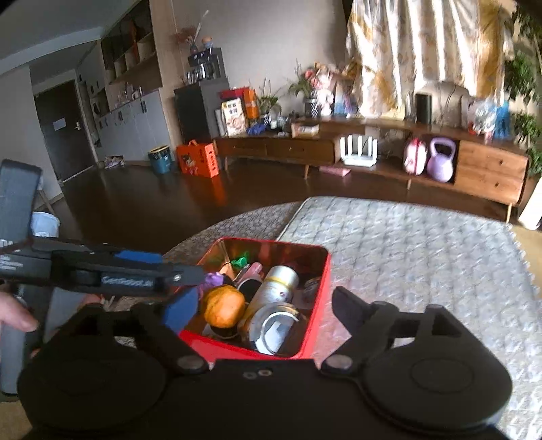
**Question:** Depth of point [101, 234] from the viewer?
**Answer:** Maybe 1.80 meters.

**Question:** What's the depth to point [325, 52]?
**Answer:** Close to 1.53 meters.

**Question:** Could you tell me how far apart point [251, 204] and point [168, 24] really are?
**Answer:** It comes to 2.34 meters.

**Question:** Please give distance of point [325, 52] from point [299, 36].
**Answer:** That's roughly 0.26 meters.

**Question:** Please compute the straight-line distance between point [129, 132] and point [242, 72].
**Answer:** About 2.04 meters, straight-line.

